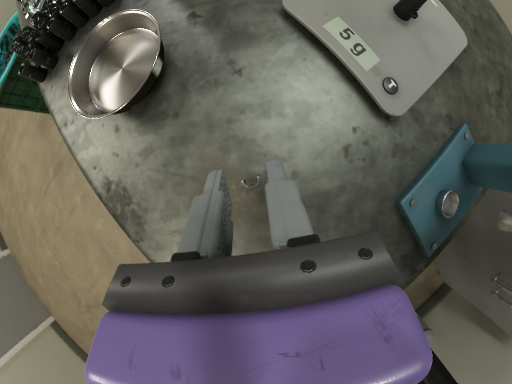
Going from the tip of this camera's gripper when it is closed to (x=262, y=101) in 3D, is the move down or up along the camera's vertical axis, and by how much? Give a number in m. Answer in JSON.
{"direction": "up", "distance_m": 0.077}

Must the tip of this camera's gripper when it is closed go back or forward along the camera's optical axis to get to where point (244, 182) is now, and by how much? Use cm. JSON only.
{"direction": "forward", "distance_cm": 3.8}

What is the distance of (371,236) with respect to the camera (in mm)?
63

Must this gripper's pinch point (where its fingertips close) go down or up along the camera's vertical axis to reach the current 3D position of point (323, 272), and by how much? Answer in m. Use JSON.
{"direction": "down", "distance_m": 0.029}

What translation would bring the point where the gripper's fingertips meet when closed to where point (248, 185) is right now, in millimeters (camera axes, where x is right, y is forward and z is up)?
(-1, 40, -1)

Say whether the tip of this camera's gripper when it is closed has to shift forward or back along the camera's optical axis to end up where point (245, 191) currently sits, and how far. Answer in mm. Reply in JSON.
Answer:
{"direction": "forward", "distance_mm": 52}

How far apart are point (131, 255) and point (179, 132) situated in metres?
1.18

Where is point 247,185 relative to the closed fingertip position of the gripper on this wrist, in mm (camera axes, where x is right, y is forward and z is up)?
(-2, 37, -1)

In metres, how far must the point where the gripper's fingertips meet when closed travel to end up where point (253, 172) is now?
0.05

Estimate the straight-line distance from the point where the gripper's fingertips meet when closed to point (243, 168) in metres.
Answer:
0.05

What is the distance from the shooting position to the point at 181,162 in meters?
0.20

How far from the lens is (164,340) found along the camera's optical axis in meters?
0.04

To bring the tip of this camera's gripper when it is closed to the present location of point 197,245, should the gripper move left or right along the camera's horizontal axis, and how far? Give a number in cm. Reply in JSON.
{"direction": "left", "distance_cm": 1.9}

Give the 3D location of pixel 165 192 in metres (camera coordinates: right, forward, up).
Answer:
(-0.090, 0.209, -0.001)

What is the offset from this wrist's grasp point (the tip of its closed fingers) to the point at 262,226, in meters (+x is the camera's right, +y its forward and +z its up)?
(0.012, 0.057, -0.039)

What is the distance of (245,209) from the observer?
0.684 ft

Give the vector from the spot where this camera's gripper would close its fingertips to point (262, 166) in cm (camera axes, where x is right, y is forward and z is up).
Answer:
(1.1, 4.9, 1.7)

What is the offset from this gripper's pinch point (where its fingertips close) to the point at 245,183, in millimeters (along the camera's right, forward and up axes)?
(-4, 40, 1)
